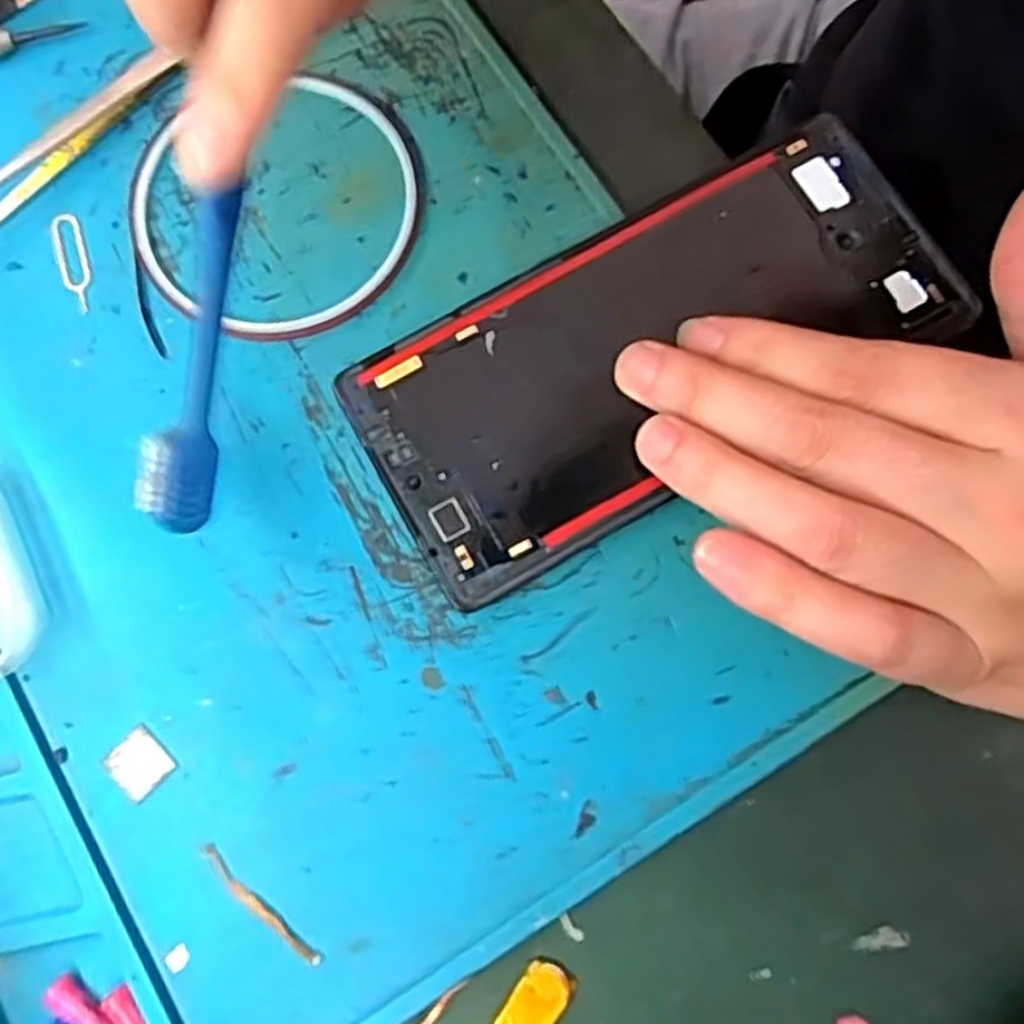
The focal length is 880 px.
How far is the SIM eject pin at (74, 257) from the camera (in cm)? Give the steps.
Edge pixels: (62, 214), (85, 313)
Real span ≈ 3.0 cm
Span in the image = √((85 - 62)² + (313 - 214)²) = 102 px
Depth = focal length × real span / span in the image = 880 × 3.0 / 102 = 25.9 cm
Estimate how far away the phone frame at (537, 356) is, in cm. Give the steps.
Edge pixels: (393, 499), (910, 209)
Real span ≈ 16.1 cm
Span in the image = √((910 - 393)² + (499 - 209)²) = 593 px
Depth = focal length × real span / span in the image = 880 × 16.1 / 593 = 23.9 cm
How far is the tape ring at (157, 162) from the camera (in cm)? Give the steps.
Edge pixels: (127, 202), (425, 202)
Real span ≈ 8.7 cm
Span in the image = 425 - 127 = 298 px
Depth = focal length × real span / span in the image = 880 × 8.7 / 298 = 25.7 cm
